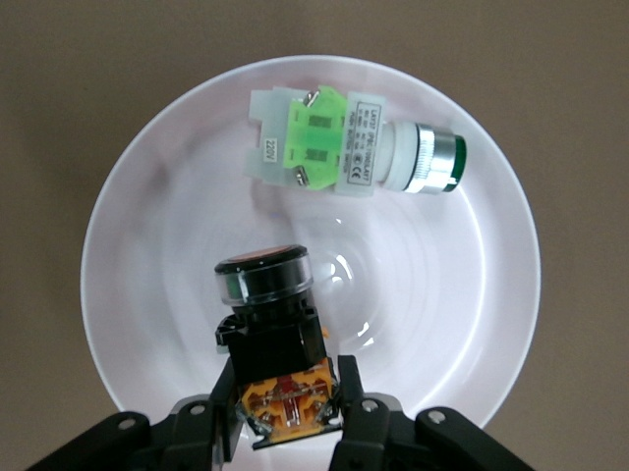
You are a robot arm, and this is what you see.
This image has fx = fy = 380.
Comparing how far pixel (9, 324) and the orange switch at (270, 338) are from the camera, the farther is pixel (9, 324).
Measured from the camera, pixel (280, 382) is 13.1 cm away.
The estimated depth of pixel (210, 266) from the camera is 16.3 cm.
